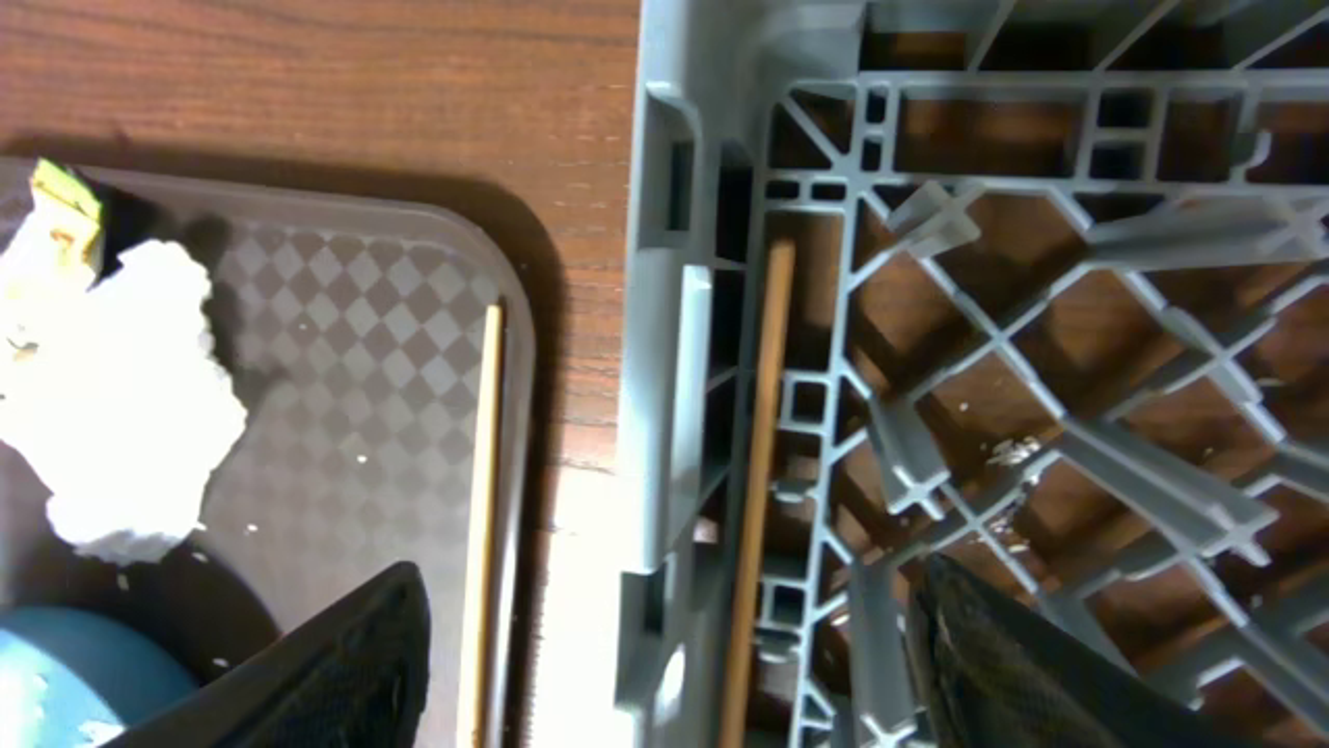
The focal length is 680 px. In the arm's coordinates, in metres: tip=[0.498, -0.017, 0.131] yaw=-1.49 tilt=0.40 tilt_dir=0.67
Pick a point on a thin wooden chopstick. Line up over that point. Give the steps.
Thin wooden chopstick: pixel (781, 256)
Going straight down, the gripper lands at: (749, 446)
Gap right in the picture ≈ 0.009 m
Gap up in the picture ≈ 0.058 m
Picture right, in the arm's axes = (cos(yaw), sin(yaw)) = (cos(-1.49), sin(-1.49)) = (0.081, -0.997)
Picture up, in the arm's axes = (-sin(yaw), cos(yaw)) = (0.997, 0.081)
Move = gap right · picture right + gap up · picture up = 0.009 · (0.081, -0.997) + 0.058 · (0.997, 0.081) = (0.059, -0.004) m
Target = tip + move = (0.498, -0.017) + (0.059, -0.004) = (0.557, -0.021) m
Distance to move = √(0.059² + (-0.004)²) = 0.059 m
Lined up before moving (within 0.02 m)? 0.059 ≥ 0.02, so no
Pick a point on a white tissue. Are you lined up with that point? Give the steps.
White tissue: pixel (121, 412)
Going straight down, the gripper lands at: (749, 446)
Gap right in the picture ≈ -0.250 m
Gap up in the picture ≈ 0.001 m
Picture right, in the arm's axes = (cos(yaw), sin(yaw)) = (cos(-1.49), sin(-1.49)) = (0.081, -0.997)
Picture up, in the arm's axes = (-sin(yaw), cos(yaw)) = (0.997, 0.081)
Move = gap right · picture right + gap up · picture up = -0.250 · (0.081, -0.997) + 0.001 · (0.997, 0.081) = (-0.019, 0.249) m
Target = tip + move = (0.498, -0.017) + (-0.019, 0.249) = (0.479, 0.232) m
Distance to move = √((-0.019)² + 0.249²) = 0.250 m
Lined up (within 0.02 m)? 0.250 ≥ 0.02, so no
